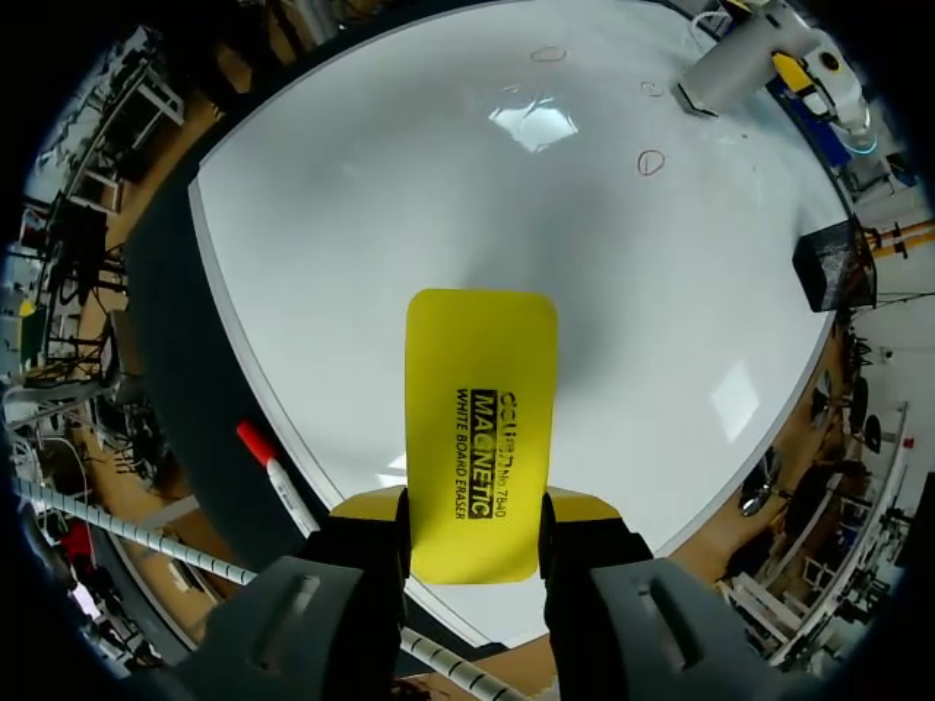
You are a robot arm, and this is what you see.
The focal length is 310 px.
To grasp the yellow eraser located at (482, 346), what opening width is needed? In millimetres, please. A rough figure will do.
43 mm

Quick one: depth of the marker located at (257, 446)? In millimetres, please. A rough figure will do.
181 mm

